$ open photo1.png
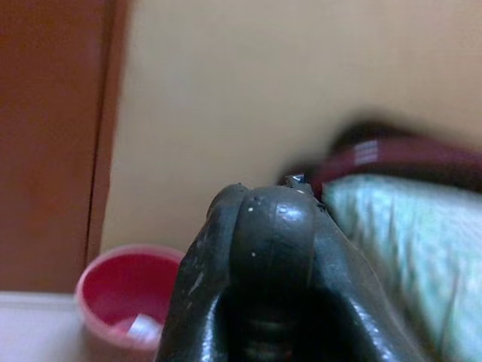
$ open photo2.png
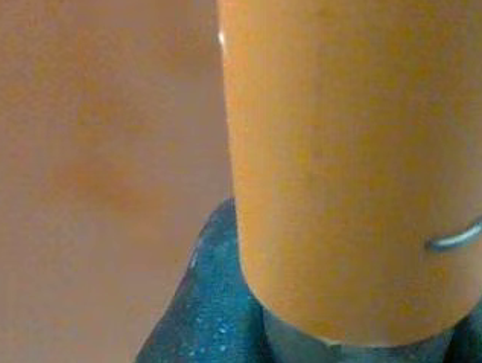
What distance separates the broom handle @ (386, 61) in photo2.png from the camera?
5.1cm
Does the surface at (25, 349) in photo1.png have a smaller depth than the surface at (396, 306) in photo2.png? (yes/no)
no
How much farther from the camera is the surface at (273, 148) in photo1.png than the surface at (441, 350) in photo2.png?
73.7cm
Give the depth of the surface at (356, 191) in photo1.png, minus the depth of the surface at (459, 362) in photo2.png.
59.8cm
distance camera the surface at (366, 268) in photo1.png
6.5cm
